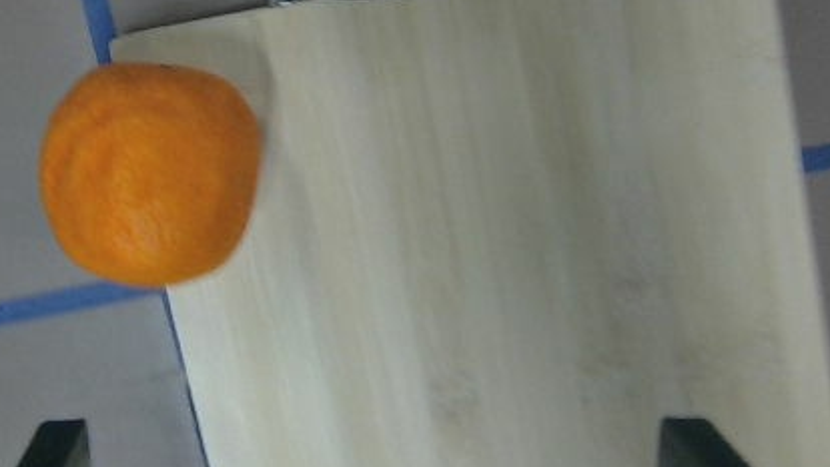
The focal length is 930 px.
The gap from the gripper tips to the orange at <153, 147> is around 6 inches.
